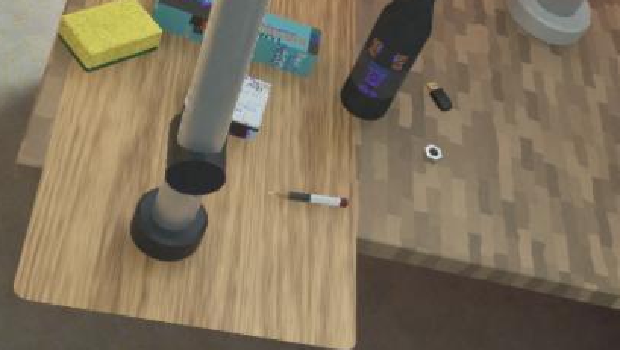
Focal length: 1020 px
Find the depth of the pencil near (313, 199).
a: 110.1 centimeters b: 216.2 centimeters
=> a
Check if the box near (275, 38) is closer to camera than the spot at pixel (143, 226).
a: Yes b: No
=> b
Camera distance of the spot at pixel (170, 228)?
a: 98.6 centimeters b: 57.6 centimeters c: 33.7 centimeters
=> a
The spot at pixel (375, 259): less than 110 centimeters from camera?
a: Yes b: No
=> b
Camera-to-spot at pixel (329, 203) range?
a: 63.1 centimeters b: 110.8 centimeters
=> b
Guess how far the spot at pixel (482, 93) is from the lens.
a: 251.2 centimeters b: 67.8 centimeters c: 130.5 centimeters
=> c
